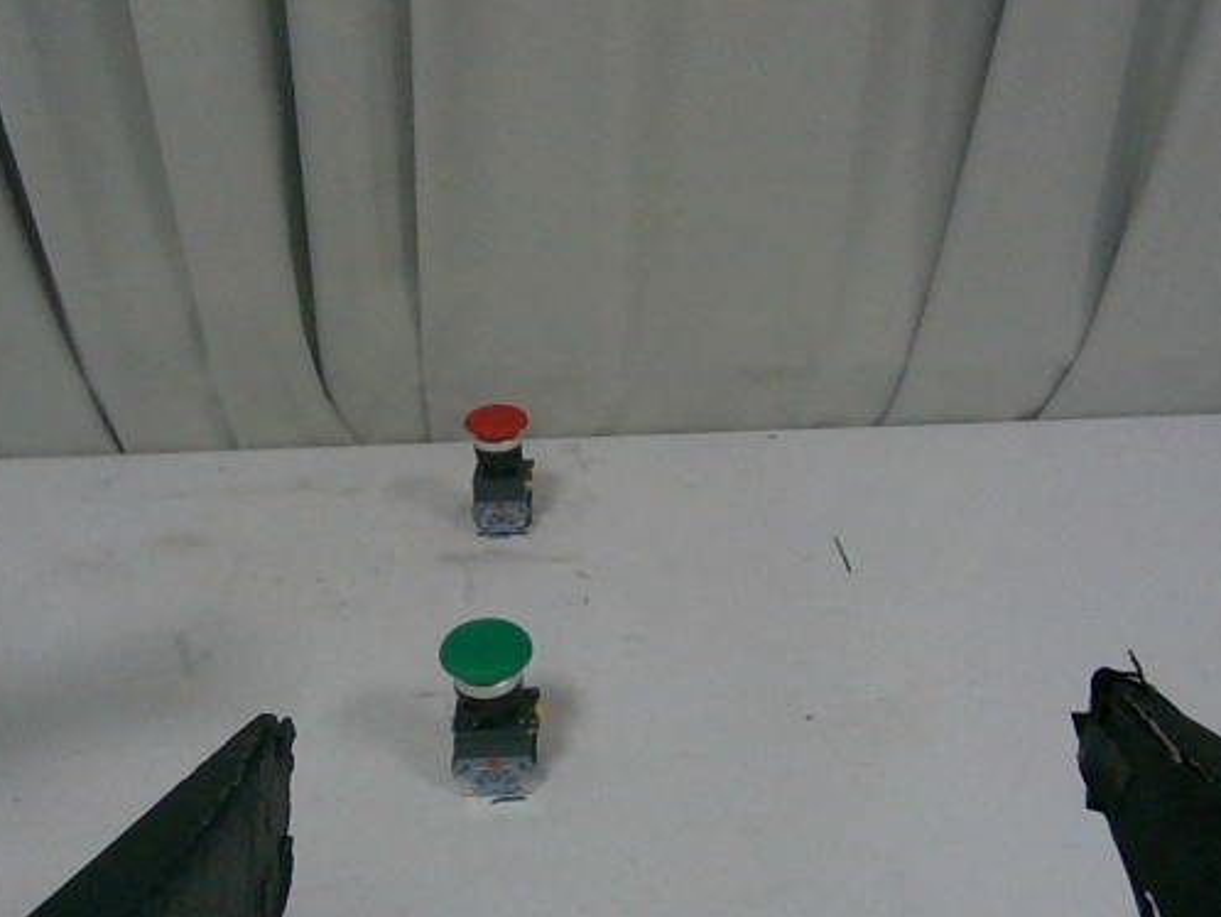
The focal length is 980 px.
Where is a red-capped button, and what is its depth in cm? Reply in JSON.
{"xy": [491, 425], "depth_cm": 57.8}
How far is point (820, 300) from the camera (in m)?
0.649
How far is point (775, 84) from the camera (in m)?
0.563
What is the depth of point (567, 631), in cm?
52.8
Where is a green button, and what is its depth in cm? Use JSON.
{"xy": [486, 653], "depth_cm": 39.5}
